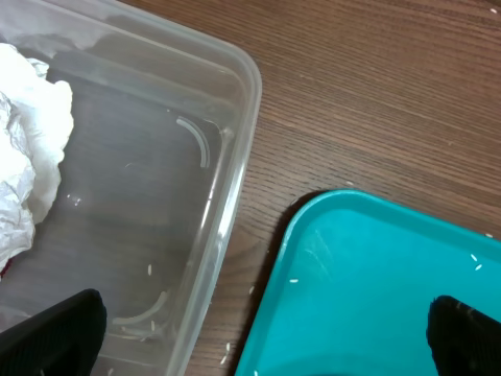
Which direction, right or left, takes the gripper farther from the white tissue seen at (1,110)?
Right
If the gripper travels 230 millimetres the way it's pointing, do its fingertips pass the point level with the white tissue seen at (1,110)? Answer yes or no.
Yes
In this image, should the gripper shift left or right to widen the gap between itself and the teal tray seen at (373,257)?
Left
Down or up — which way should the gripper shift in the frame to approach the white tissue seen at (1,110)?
Up
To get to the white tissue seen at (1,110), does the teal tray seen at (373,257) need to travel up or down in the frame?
Up
